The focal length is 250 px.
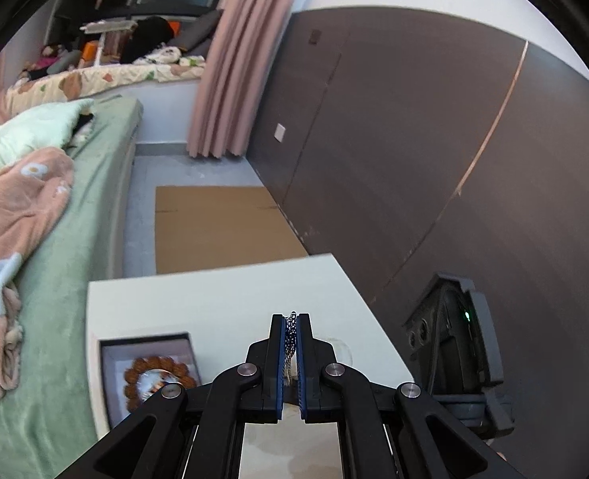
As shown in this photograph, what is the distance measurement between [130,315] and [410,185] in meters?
0.769

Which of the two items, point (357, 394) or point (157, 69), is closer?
point (357, 394)

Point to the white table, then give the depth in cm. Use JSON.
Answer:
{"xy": [215, 299], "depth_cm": 33.2}

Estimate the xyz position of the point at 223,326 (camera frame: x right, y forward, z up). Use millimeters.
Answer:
(-96, 305, -115)

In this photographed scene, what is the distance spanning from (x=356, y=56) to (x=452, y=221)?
76.2cm

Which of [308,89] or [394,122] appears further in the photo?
[308,89]

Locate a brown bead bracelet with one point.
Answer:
(155, 379)

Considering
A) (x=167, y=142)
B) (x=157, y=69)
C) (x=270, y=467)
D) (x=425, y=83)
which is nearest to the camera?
(x=270, y=467)

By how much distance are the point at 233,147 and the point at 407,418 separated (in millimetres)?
1780

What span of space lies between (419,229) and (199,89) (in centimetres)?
140.0

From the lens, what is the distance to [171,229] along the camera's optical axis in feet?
3.312

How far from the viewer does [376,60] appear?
714 millimetres

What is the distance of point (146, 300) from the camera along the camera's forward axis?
287mm

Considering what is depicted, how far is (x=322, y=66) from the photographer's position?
3.193ft

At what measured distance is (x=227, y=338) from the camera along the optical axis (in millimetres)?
294

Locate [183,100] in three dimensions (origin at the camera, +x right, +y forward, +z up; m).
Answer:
(-0.714, 1.310, 0.930)

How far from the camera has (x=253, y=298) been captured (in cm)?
35.6

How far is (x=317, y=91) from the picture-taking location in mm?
1029

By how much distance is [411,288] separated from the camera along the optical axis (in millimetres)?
704
